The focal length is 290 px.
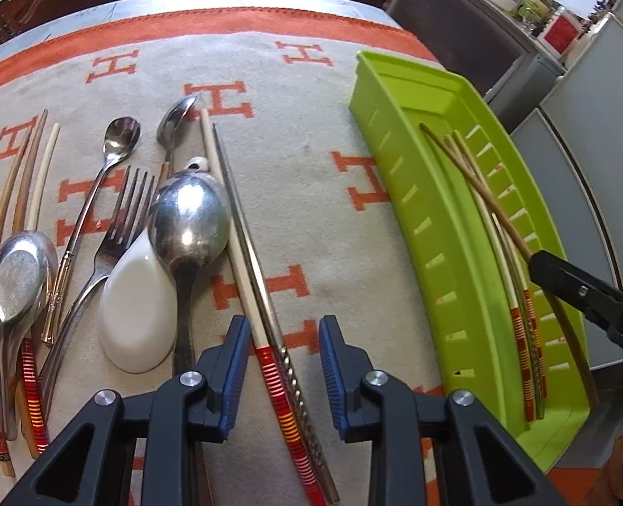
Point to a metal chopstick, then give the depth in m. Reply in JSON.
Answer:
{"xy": [246, 231], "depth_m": 0.144}

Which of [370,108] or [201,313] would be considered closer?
[201,313]

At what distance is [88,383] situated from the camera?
96mm

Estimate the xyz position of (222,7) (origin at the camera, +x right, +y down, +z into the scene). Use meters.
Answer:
(-0.098, -0.293, 0.243)

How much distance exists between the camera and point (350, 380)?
0.082 m

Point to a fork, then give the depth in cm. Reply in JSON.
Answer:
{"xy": [123, 226], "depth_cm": 12.7}

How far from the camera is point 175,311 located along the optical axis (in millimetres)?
112

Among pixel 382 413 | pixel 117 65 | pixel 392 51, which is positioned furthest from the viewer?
pixel 392 51

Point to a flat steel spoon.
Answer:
[18, 283]

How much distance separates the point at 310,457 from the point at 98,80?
0.967ft

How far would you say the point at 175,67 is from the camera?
18.0cm

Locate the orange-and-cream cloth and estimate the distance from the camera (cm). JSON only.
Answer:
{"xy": [317, 146], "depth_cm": 18.0}

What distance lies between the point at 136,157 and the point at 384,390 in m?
0.171

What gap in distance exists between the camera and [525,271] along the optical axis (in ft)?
0.597

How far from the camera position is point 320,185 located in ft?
0.553

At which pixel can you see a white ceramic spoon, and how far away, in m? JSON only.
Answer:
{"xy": [137, 316], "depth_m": 0.104}

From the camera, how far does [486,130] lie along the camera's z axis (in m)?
0.198

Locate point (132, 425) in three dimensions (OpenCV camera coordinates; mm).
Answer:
(-48, 49, 60)

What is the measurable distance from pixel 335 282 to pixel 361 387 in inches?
2.89

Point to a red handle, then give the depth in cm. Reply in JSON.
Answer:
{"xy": [283, 402], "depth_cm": 11.7}

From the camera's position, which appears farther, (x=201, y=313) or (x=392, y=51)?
(x=392, y=51)

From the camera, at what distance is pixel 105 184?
0.435ft

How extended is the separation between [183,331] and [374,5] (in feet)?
3.912
